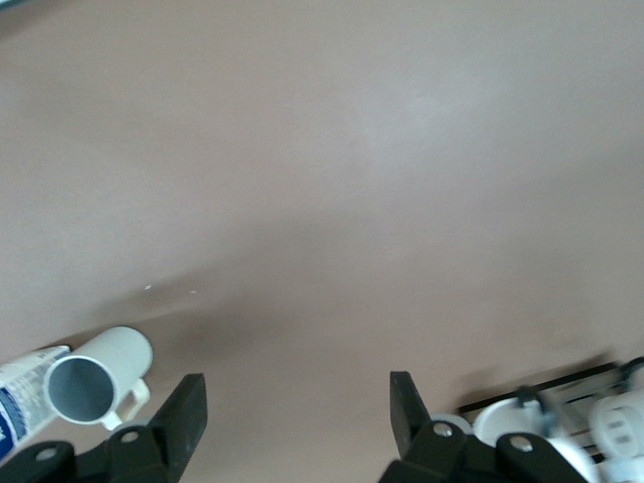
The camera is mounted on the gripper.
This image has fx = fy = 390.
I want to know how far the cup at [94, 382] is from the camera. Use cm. 47.2 centimeters
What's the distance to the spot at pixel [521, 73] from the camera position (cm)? 45.4 centimeters
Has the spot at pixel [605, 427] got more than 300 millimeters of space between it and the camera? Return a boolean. True
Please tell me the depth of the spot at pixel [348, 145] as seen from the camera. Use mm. 473 millimeters
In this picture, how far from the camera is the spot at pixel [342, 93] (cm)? 46.2 centimeters
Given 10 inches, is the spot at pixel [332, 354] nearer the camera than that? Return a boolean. False
